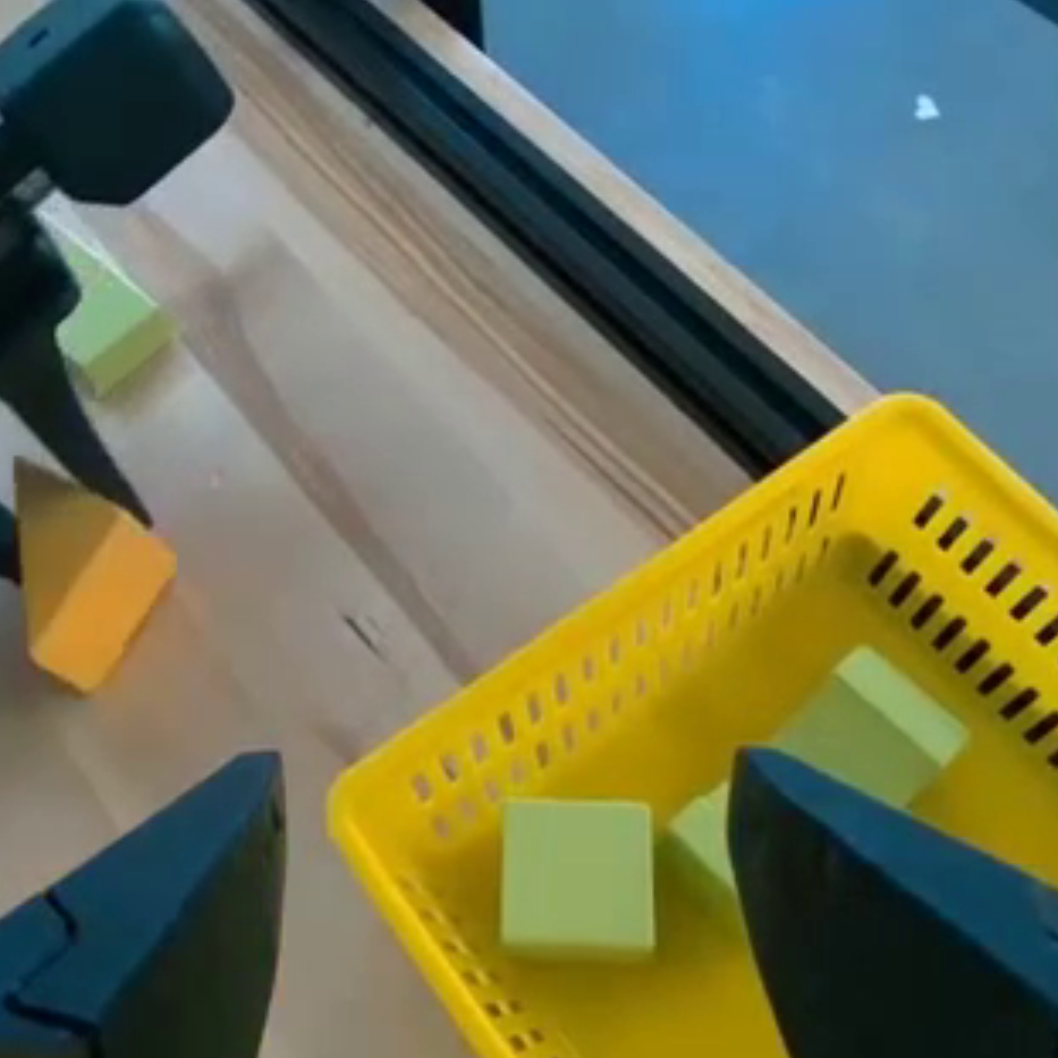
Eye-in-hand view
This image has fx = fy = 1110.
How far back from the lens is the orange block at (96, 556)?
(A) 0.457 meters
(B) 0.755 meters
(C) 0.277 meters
C

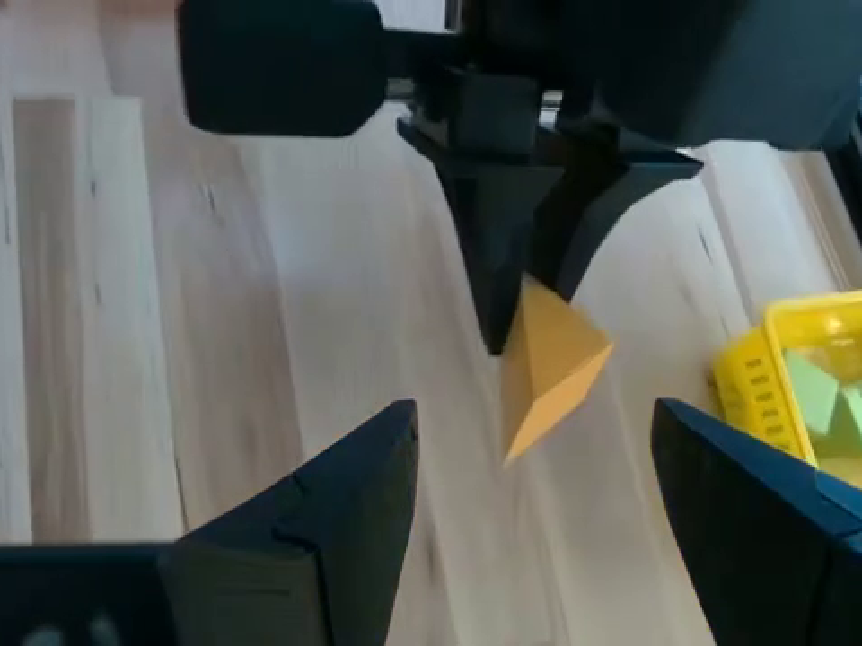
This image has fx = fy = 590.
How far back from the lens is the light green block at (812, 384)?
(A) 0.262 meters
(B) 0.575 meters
A

